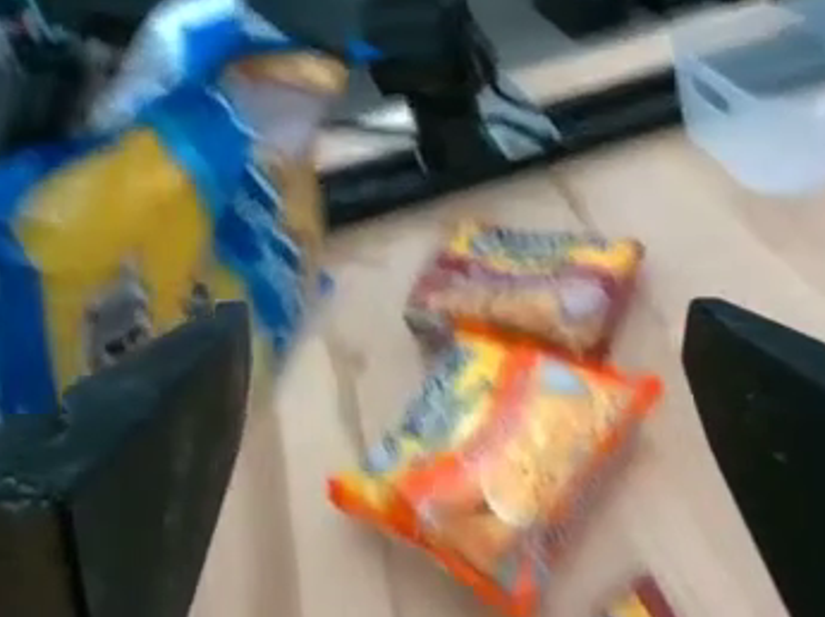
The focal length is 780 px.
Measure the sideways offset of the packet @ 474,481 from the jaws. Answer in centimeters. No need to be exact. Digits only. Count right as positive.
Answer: +3
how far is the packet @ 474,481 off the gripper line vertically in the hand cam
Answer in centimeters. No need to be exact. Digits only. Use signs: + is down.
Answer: +19
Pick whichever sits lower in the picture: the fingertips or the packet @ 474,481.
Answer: the packet @ 474,481
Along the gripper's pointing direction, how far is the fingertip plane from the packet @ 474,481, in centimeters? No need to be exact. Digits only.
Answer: 19
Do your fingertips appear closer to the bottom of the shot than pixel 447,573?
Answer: no
